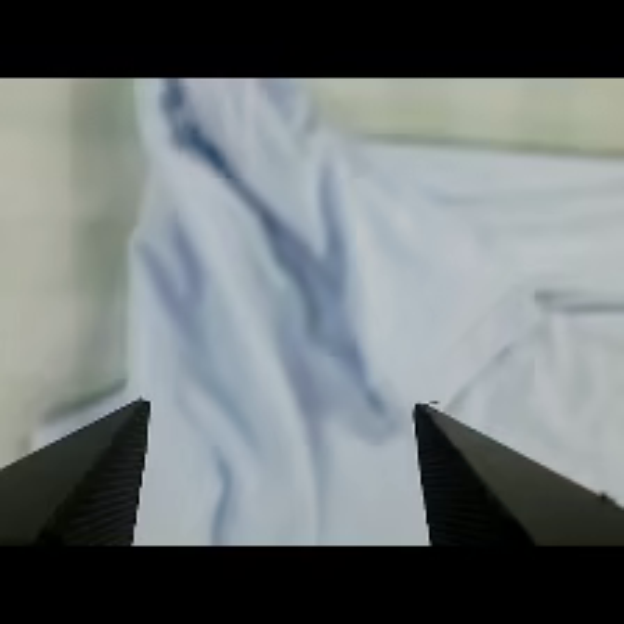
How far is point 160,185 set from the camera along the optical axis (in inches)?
11.64

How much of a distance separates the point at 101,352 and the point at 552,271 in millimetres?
243

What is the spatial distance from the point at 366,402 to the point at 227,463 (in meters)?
0.077

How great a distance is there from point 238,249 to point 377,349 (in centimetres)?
8.8

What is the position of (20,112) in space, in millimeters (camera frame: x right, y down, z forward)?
(-110, -86, 274)

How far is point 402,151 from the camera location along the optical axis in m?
0.332

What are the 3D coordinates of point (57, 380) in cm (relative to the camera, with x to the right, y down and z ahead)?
(-10.2, 2.5, 29.2)

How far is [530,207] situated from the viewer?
0.359m

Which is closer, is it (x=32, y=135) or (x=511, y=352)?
(x=32, y=135)

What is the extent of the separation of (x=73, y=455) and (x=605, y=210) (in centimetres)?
35.7

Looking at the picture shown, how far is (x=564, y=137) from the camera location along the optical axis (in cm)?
36.2

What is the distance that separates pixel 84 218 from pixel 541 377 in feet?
0.841

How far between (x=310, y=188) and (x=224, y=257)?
53 mm

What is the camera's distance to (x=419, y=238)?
34.1 cm

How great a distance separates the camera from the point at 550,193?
0.362 metres

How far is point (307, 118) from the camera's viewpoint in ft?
1.032

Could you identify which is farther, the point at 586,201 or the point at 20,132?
the point at 586,201

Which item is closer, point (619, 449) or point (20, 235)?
point (20, 235)

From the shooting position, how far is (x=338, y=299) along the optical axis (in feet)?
1.086

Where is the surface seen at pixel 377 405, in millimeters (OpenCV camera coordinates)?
(45, 42, 345)

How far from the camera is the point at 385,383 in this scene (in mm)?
344
